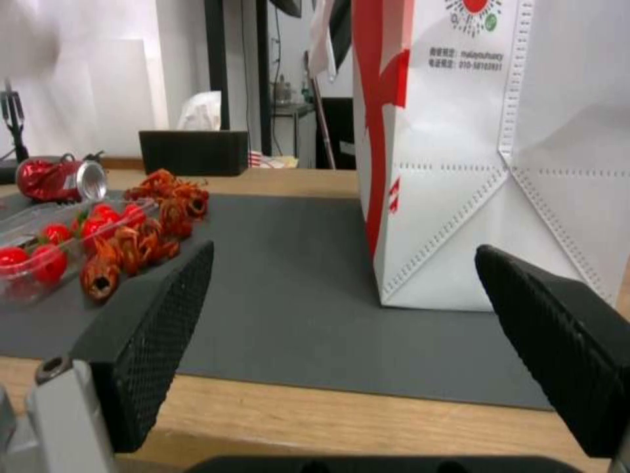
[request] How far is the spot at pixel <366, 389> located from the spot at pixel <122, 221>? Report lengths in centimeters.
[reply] about 32.5 centimeters
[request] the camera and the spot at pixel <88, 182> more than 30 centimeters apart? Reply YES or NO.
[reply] YES
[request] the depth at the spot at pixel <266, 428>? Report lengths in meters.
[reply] about 0.176 meters
